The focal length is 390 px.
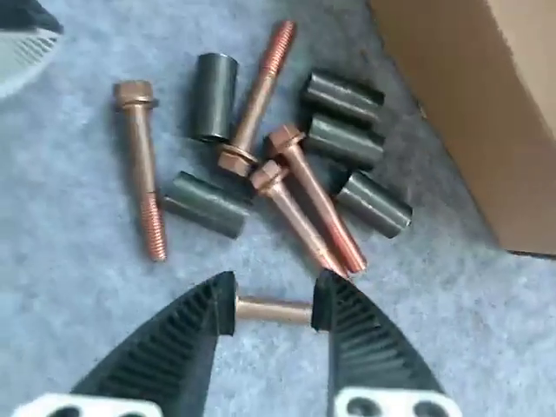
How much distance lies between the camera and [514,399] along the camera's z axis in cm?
19.6

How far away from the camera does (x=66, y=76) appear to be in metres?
0.171

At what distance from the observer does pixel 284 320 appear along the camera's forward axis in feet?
0.582

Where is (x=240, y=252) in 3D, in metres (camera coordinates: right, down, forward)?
(-0.020, 0.020, 0.179)

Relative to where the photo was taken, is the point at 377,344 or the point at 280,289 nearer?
the point at 377,344

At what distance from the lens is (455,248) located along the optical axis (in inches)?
7.59

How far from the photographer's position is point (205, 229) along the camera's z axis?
17.8 centimetres

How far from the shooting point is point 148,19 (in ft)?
0.580

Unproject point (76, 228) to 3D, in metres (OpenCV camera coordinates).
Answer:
(-0.090, 0.008, 0.171)

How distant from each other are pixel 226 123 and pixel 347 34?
0.076m

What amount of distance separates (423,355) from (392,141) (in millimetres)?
105

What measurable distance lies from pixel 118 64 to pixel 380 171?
12.9 centimetres

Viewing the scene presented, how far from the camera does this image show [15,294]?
16.6cm

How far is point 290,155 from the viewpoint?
0.169m

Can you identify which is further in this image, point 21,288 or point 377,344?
point 21,288

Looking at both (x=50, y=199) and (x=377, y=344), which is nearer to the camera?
(x=377, y=344)

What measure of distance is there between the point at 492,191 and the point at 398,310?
0.230ft

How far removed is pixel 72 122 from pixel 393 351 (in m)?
0.159

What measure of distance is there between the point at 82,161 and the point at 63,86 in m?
0.033

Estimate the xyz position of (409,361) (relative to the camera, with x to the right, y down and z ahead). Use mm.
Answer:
(28, 34, 89)

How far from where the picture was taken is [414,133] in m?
0.191
